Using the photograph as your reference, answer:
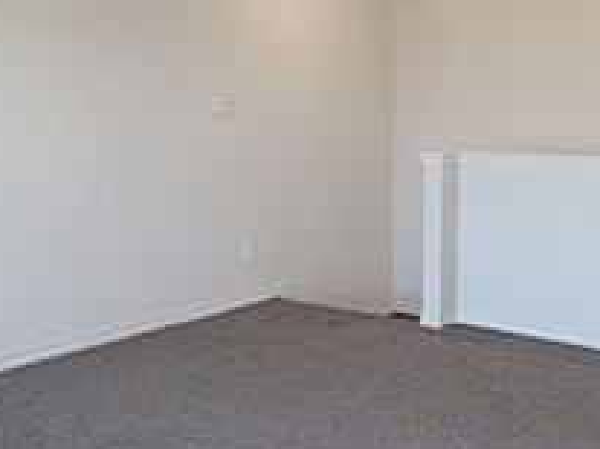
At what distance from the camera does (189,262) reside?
5.36 meters

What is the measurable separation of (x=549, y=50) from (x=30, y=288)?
3.54 m

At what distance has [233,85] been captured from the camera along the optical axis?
549cm

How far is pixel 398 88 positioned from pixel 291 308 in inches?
79.1

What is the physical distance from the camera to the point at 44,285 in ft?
15.2

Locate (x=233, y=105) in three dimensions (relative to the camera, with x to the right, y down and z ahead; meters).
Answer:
(-0.40, -0.72, 5.51)

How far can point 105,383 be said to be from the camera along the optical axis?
14.0 ft

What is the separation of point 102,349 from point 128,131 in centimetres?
111

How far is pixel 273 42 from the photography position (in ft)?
18.8

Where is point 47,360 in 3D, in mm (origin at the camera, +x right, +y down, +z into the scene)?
(-1206, 631, 4614)

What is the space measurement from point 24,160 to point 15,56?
1.64ft

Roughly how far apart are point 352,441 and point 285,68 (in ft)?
9.40

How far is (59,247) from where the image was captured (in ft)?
15.4

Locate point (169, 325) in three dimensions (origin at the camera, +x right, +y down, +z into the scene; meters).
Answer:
(-0.71, 0.53, 5.22)

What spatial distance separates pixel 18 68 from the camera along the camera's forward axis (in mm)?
4393

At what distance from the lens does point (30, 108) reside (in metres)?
4.47

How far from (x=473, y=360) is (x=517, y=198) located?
101cm

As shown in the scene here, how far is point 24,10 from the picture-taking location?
14.3 feet
